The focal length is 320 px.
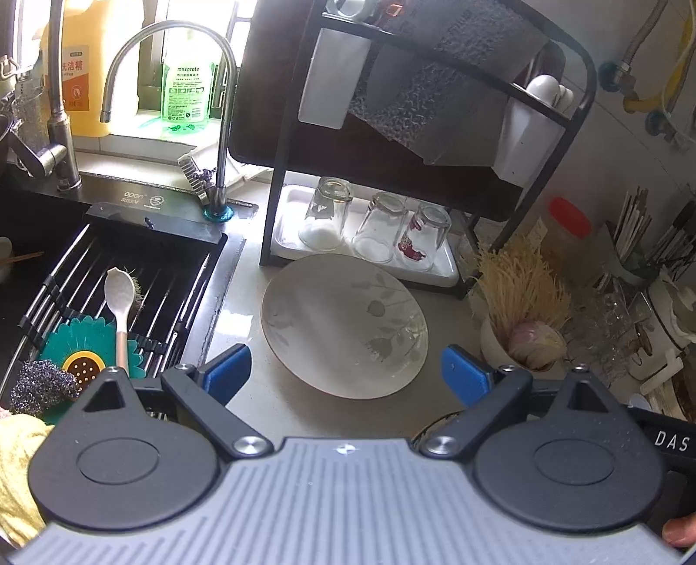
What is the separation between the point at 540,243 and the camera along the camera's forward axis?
49.3cm

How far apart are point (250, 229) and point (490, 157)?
1.059ft

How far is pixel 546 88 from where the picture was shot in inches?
10.05

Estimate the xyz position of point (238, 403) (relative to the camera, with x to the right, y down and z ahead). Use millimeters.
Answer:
(-102, 122, 276)

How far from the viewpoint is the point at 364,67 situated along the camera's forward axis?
241 mm

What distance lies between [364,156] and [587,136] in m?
0.394

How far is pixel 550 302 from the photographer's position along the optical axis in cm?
36.4

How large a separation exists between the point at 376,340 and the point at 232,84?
1.116 ft

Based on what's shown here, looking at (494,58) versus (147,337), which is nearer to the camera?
(494,58)

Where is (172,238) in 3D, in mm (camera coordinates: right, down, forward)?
(-237, -47, 394)

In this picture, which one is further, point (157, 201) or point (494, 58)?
point (157, 201)

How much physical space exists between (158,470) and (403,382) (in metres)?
0.286

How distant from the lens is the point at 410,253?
1.491 ft

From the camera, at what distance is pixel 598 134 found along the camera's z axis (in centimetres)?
39.6

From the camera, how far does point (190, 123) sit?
47.1 centimetres

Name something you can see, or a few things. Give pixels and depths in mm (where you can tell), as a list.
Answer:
- black sink [204, 278]: 375 mm
- window [152, 65]
- pale stone counter [270, 404]: 285 mm
- black metal rack [467, 68]: 234 mm

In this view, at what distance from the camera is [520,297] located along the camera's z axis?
344 mm

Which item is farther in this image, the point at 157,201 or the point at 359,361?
the point at 157,201
